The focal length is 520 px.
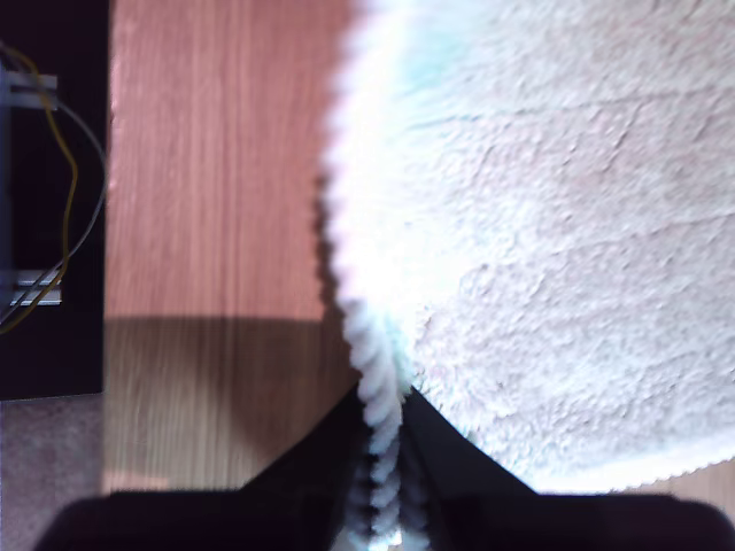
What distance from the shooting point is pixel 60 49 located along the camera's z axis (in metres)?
0.63

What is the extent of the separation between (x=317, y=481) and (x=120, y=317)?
0.215 ft

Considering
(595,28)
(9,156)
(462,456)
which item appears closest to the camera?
(462,456)

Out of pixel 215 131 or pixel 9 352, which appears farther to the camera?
pixel 9 352

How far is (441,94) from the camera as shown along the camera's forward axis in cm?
13.4

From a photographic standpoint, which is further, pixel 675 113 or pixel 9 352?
pixel 9 352

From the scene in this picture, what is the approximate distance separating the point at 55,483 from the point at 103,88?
58.5 centimetres

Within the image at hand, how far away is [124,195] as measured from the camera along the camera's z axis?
0.12m

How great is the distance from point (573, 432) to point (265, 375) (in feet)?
0.30

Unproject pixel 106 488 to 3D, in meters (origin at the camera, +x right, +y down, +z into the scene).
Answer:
(-0.061, 0.048, 0.119)

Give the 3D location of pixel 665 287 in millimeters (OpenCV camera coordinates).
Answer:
(89, 3, 161)

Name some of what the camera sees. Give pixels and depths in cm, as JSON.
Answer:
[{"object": "ribbed hem", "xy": [374, 379], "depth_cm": 12.2}]

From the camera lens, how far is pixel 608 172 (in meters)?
0.15

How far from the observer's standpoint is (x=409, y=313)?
0.437ft

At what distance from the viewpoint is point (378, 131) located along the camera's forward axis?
5.11 inches

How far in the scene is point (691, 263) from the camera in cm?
16.3

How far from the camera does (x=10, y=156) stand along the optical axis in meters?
0.62

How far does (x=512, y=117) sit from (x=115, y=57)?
9.7 centimetres
